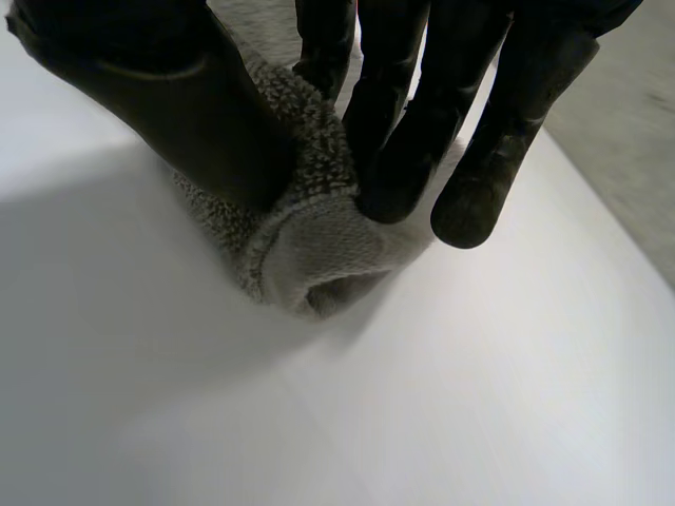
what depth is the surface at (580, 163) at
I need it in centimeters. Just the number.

53.5

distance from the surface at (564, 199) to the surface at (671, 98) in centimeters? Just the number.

19.5

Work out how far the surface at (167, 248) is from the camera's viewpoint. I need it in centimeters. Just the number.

12.5

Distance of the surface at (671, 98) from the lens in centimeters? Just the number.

46.3

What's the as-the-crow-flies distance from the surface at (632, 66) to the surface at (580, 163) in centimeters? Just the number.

11.9

